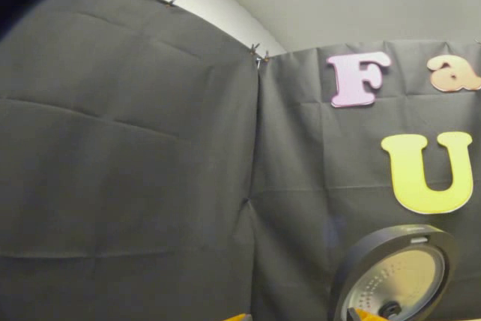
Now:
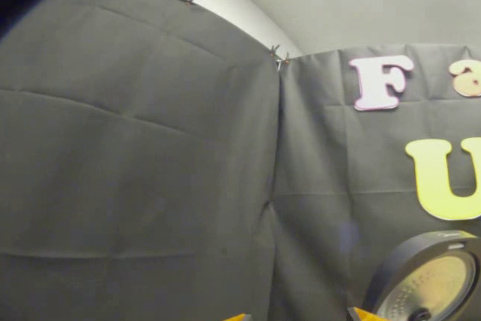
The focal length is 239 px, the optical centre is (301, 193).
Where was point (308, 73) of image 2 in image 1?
[286, 72]
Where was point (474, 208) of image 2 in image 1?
[450, 201]
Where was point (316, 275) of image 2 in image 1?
[296, 270]
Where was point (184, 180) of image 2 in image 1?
[163, 180]
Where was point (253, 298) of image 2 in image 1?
[235, 294]
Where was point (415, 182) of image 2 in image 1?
[391, 177]
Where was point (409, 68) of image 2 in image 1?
[386, 64]
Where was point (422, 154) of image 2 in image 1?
[398, 149]
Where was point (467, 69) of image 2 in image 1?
[445, 64]
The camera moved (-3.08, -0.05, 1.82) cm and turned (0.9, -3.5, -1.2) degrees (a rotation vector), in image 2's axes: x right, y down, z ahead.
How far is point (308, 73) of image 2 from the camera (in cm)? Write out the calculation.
Same point in image 1: (286, 72)
Lens distortion: too large to triangulate
Depth ≈ 108.5 cm
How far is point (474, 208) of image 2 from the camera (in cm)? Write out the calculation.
Same point in image 1: (450, 201)
Lens distortion: too large to triangulate
Depth ≈ 68.6 cm
